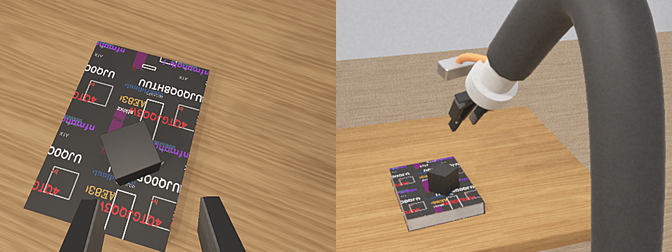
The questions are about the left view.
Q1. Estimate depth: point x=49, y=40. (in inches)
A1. about 13.5in

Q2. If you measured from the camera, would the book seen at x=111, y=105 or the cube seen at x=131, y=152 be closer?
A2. the cube

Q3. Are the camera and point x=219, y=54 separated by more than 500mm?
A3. no

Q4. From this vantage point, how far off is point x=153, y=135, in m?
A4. about 0.274m

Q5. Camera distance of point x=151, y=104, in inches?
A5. about 11.4in

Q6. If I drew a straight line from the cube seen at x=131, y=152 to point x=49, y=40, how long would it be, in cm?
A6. about 24.1cm

